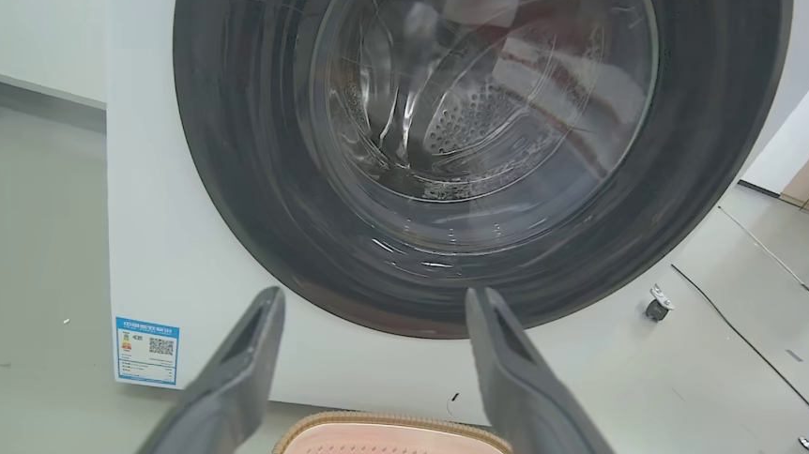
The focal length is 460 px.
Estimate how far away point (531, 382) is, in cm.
8.6
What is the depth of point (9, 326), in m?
0.597
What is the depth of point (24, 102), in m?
1.015
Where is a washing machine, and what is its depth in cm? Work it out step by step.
Position in the image: (435, 113)
Edge pixels: (108, 175), (736, 175)
Span in pixels = 736 − 108 = 628 px
True span ≈ 55.1 cm
Depth = focal length × true span ÷ span in pixels = 460 × 55.1 ÷ 628 = 40.4 cm
